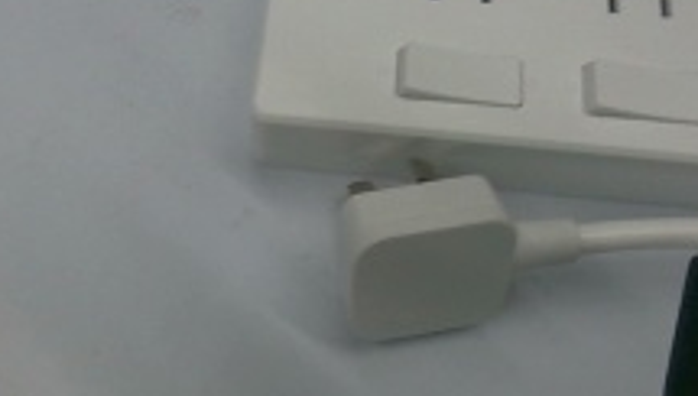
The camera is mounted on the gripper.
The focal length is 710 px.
depth of the power strip at <608, 27>: 185 millimeters.
farthest of the spot at pixel <89, 322> and the spot at pixel <183, 86>: The spot at pixel <183, 86>.
the spot at pixel <254, 215> distance to camera: 184 millimeters.
lens-to-spot at pixel <602, 361> distance: 176 millimeters.
distance from camera to the spot at pixel <82, 34>: 202 millimeters.
